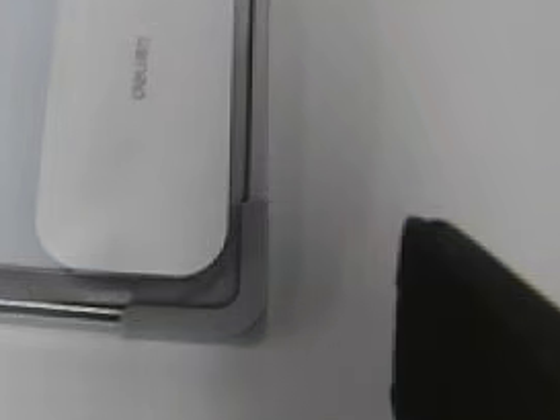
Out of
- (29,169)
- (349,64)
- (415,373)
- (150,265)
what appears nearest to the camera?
(415,373)

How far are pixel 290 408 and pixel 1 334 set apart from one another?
97 mm

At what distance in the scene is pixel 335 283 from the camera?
347 mm

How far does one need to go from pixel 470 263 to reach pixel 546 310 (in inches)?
0.41

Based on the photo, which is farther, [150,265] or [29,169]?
[29,169]

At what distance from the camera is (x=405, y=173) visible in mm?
361

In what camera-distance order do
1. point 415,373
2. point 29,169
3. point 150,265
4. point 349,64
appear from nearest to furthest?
1. point 415,373
2. point 150,265
3. point 29,169
4. point 349,64

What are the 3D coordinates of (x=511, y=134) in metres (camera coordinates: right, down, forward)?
(0.081, -0.028, 0.370)

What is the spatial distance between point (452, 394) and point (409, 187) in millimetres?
253

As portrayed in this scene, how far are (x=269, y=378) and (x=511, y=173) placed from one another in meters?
0.111

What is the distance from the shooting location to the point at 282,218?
35.2 centimetres

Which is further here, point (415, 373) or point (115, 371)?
point (115, 371)

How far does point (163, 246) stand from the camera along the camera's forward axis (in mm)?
311

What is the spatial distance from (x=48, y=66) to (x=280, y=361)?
5.11 inches

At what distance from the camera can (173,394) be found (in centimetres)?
33.1

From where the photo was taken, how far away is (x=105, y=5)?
1.100 ft

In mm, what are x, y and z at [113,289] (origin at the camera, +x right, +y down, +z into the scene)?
(-54, 26, 328)

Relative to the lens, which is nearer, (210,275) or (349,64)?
(210,275)

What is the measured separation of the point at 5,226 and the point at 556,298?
184 millimetres

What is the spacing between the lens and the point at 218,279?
33.0 centimetres

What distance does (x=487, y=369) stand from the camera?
0.335ft

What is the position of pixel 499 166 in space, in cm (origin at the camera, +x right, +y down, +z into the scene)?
(7.6, -1.6, 36.5)

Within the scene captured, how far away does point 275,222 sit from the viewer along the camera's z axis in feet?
1.153
